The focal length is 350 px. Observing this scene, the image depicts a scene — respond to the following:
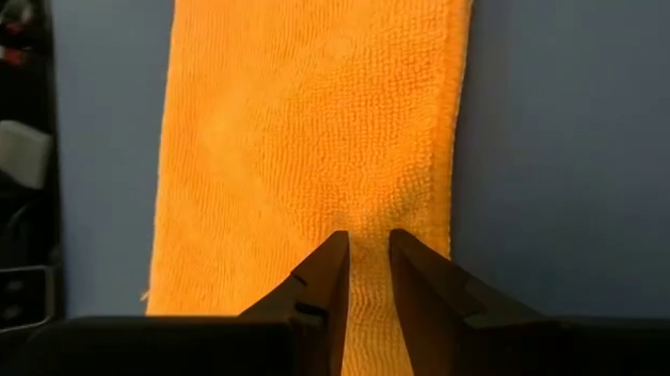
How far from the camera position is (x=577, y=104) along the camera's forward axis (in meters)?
0.084

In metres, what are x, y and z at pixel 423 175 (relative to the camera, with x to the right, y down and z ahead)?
(0.027, -0.004, 0.104)

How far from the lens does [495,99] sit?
0.095 metres

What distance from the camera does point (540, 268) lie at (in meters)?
0.088

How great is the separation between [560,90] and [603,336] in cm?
7.2

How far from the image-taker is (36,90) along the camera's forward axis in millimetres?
299

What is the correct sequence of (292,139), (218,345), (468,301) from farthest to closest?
1. (292,139)
2. (468,301)
3. (218,345)

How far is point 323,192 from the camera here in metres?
0.123

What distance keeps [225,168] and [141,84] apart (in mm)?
107

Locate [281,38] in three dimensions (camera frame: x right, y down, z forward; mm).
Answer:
(-22, -61, 141)

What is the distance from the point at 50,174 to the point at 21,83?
0.091 metres

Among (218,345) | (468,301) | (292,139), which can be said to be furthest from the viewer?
(292,139)

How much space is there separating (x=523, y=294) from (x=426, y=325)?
0.034m

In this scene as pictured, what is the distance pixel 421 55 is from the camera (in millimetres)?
107

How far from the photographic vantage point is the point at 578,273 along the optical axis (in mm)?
83

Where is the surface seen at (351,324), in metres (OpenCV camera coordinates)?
(0.005, 0.044, 0.112)

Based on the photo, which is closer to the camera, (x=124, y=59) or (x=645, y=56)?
(x=645, y=56)

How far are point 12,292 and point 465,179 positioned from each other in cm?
30.3

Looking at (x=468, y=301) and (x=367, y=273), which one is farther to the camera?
(x=367, y=273)

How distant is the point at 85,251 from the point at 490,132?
0.880 feet

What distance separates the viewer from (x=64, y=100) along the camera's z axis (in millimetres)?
277

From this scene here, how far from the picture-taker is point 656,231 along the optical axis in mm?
75

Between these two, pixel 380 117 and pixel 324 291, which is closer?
pixel 324 291
